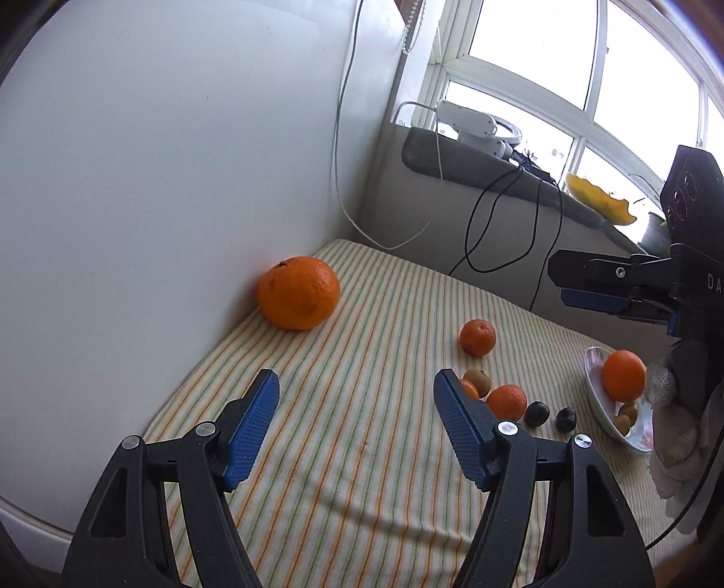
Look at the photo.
How far away from the viewer does the striped cloth seen at [362, 452] sit?
[A] 48mm [B] 158mm [C] 87mm [D] 27mm
[B]
What distance is the big orange seen at [299, 292] from the camera at?
[A] 463mm [B] 212mm
[B]
I want to know how far the striped cloth seen at [362, 452] is from the white wall seen at [159, 181].
[A] 191mm [B] 336mm
[A]
